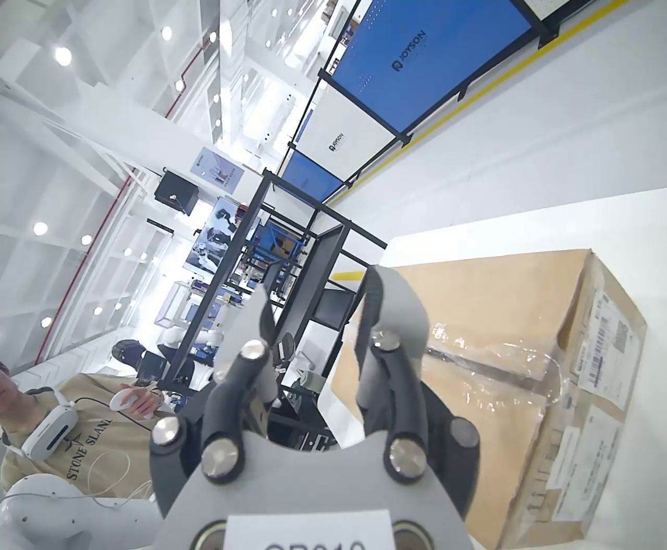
Which is nearer in depth, the taped box at <494, 353> or the spot at pixel <405, 410>?
Answer:
The spot at pixel <405, 410>
Which is nearer in depth, the spot at pixel <195, 401> or the spot at pixel <544, 59>?
Answer:
The spot at pixel <195, 401>
Which is nearer in depth, the spot at pixel <296, 294> or the spot at pixel <587, 352>?
Answer:
The spot at pixel <587, 352>
